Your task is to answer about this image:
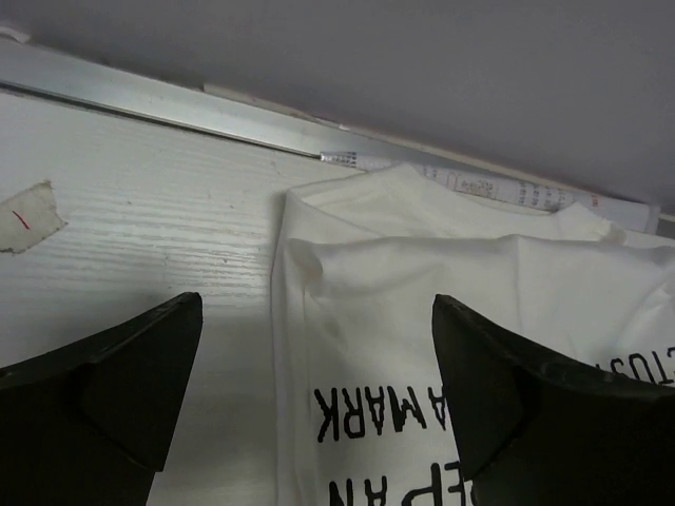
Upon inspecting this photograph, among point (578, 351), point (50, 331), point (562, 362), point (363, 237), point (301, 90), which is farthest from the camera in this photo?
point (578, 351)

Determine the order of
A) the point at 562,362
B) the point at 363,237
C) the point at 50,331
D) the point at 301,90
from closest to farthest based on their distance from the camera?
the point at 562,362 < the point at 50,331 < the point at 301,90 < the point at 363,237

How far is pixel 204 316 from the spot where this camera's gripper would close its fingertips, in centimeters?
6.9

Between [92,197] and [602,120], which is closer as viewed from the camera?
[92,197]

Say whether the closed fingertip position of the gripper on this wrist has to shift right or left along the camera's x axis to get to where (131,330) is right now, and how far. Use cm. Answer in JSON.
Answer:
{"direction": "left", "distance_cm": 4.5}

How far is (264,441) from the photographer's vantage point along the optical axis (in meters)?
0.201

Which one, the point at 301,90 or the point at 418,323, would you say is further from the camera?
the point at 418,323

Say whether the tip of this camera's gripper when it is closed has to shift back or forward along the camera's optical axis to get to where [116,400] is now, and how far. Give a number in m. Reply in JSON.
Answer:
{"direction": "back", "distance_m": 0.057}

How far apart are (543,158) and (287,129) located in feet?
0.537

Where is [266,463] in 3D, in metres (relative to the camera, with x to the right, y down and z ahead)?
(-0.031, 0.100, 0.200)

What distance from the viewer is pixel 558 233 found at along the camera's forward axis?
291mm

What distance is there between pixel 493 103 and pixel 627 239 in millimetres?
207

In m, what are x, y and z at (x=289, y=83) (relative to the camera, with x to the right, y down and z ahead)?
(-0.019, -0.081, 0.193)

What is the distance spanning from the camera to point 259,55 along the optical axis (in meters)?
0.172

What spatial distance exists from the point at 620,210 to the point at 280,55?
0.299 m

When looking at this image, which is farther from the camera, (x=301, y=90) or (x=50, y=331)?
(x=301, y=90)

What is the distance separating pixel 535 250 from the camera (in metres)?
0.265

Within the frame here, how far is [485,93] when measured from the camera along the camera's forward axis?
0.616 feet

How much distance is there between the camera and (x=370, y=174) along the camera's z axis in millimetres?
232

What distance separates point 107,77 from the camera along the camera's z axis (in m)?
0.180

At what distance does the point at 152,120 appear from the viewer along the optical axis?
0.623 ft

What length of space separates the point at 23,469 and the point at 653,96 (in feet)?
0.825

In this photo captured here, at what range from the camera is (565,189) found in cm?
30.4

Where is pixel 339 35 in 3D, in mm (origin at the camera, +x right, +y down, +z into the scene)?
(4, -83, 154)

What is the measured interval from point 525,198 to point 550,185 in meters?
0.037

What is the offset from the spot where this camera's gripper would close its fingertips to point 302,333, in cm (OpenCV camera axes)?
(-0.8, 2.2, 5.9)

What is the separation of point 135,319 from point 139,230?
8.1cm
